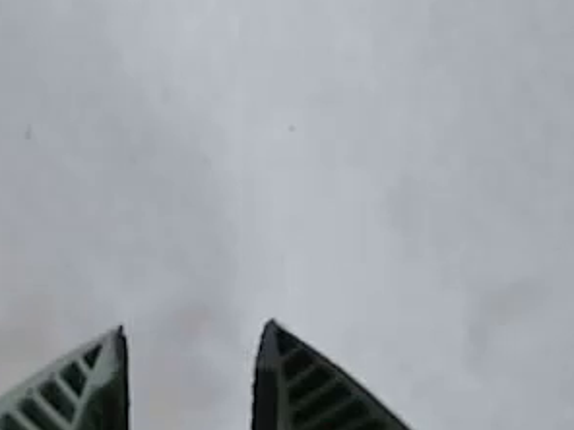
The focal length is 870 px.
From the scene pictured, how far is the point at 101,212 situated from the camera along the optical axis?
127 mm

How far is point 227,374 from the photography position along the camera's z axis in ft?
0.44

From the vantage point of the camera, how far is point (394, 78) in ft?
0.43

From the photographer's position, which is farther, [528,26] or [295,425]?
[528,26]

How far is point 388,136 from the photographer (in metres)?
0.13

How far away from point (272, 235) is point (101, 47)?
38 millimetres

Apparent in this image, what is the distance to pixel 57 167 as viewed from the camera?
0.410 ft

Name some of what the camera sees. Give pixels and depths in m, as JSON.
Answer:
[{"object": "bench", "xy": [181, 30], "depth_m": 0.126}]

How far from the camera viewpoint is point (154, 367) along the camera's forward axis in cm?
13.1

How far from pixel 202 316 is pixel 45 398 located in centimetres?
3.3

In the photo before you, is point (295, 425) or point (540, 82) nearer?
point (295, 425)

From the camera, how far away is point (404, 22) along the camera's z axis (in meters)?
0.13

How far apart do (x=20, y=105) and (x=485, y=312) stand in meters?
0.08

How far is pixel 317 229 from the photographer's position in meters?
0.13

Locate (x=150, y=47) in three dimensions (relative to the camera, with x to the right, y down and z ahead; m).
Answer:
(-0.020, -0.024, 0.125)

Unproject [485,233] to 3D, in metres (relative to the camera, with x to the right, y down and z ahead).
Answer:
(0.030, 0.003, 0.138)

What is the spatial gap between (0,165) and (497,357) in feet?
0.27
